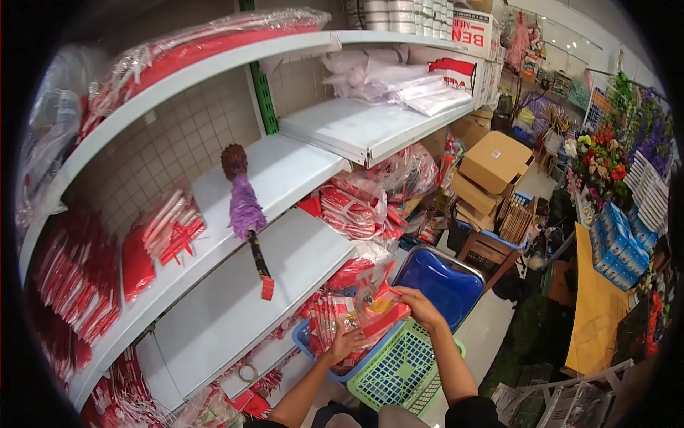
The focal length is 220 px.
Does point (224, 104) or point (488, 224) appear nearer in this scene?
point (224, 104)

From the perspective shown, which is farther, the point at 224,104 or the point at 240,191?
the point at 224,104

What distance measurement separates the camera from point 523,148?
764mm

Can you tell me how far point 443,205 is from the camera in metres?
1.489

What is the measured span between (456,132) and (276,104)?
1.205 metres

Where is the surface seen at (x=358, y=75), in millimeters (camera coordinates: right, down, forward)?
(31, -553, 739)

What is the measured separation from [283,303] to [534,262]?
6.443ft

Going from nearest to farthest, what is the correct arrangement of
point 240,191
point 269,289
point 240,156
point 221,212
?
point 269,289, point 240,191, point 221,212, point 240,156

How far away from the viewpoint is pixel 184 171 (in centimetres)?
52.1

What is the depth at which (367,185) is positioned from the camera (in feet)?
3.065

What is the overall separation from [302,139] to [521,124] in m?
3.446

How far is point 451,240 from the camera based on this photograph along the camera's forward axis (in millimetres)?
1264

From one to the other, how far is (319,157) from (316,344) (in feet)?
2.141

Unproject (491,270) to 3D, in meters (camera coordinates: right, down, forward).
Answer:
(0.876, 0.342, 1.135)

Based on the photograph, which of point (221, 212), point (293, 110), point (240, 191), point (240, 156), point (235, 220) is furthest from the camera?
point (293, 110)

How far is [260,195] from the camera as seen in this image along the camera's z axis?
45.2 cm

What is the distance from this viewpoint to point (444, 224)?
4.762 ft

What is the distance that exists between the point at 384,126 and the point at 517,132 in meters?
3.139

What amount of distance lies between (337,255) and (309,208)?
261 mm

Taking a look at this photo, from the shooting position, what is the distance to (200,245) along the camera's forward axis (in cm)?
36.2

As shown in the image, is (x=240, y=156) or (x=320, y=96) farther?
(x=320, y=96)

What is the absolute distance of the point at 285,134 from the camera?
2.233ft

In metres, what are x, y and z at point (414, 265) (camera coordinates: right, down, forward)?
(0.251, 0.195, 0.821)
